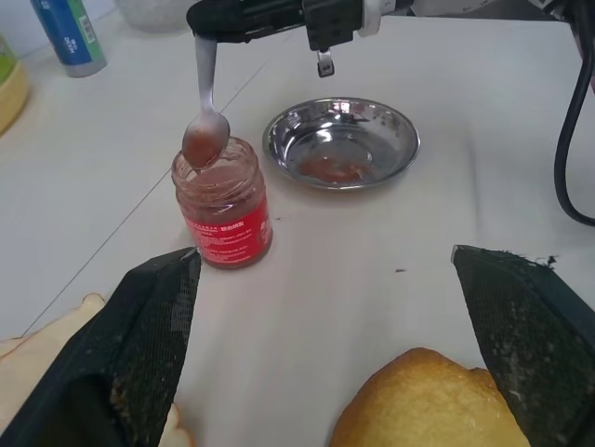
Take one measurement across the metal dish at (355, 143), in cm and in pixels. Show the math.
Real size ≈ 13.4 cm
Edges: (263, 143), (418, 143)
Size in the image = 418 - 263 = 155 px
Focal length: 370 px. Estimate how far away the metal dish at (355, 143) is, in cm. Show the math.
Depth = focal length · real size / size in the image = 370 · 13.4 / 155 = 32.0 cm
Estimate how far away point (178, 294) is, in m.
0.080
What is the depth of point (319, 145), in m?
0.351
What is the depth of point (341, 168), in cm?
32.7
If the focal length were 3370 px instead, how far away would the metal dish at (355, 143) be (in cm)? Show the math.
Depth = focal length · real size / size in the image = 3370 · 13.4 / 155 = 291.3 cm
